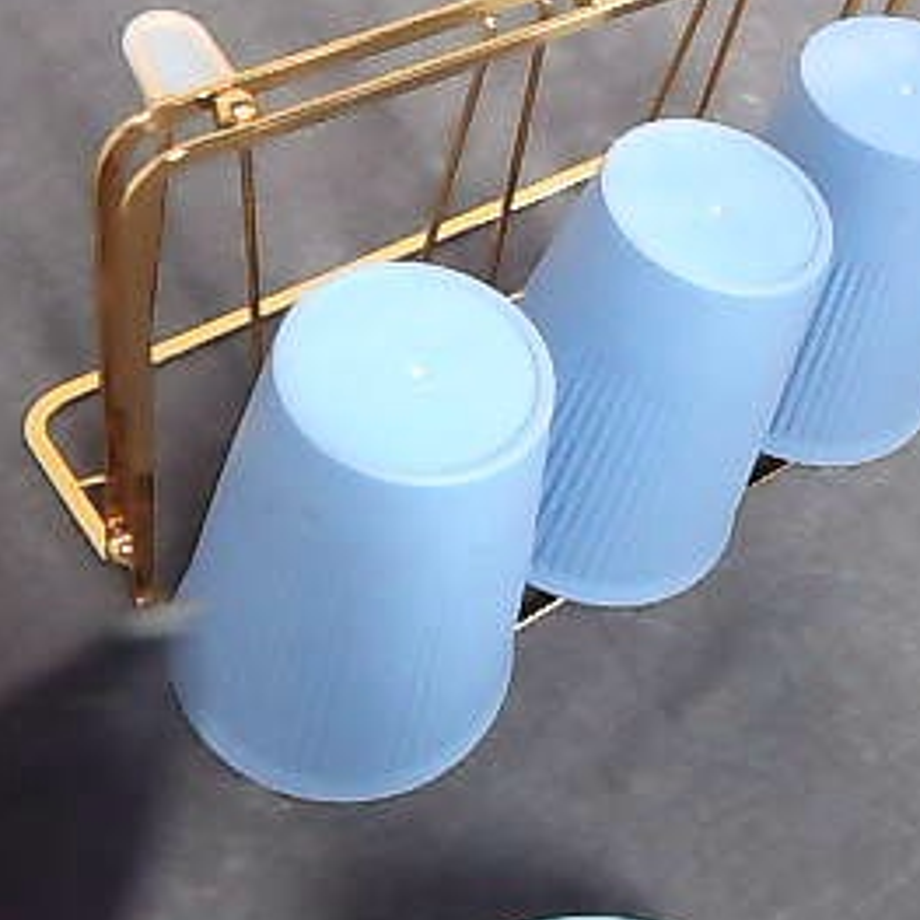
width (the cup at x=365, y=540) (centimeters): 6.7
